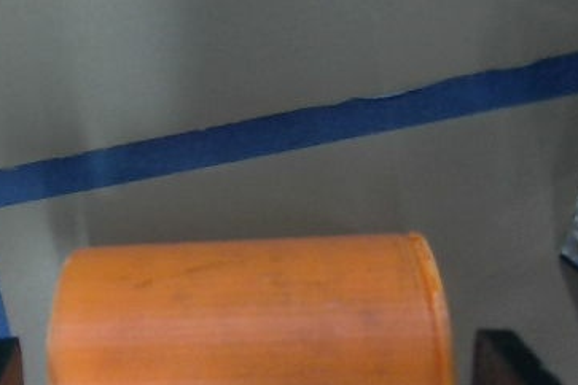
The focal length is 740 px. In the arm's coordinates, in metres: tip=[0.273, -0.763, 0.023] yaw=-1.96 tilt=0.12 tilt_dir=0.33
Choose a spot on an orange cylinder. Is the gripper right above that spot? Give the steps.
Orange cylinder: pixel (308, 307)
Going straight down, the gripper lands at: (241, 351)
Error right in the image: about 0.014 m
Error up in the image: about 0.013 m
Image right, in the arm's axes = (cos(yaw), sin(yaw)) = (cos(-1.96), sin(-1.96)) = (-0.379, -0.925)
Image up, in the arm's axes = (-sin(yaw), cos(yaw)) = (0.925, -0.379)
Move = error right * image right + error up * image up = 0.014 * (-0.379, -0.925) + 0.013 * (0.925, -0.379) = (0.007, -0.018) m
Target = tip + move = (0.273, -0.763) + (0.007, -0.018) = (0.280, -0.781) m
Distance to move = sqrt(0.007^2 + (-0.018)^2) = 0.019 m
Lined up (within 0.02 m)? 0.019 < 0.02, so yes
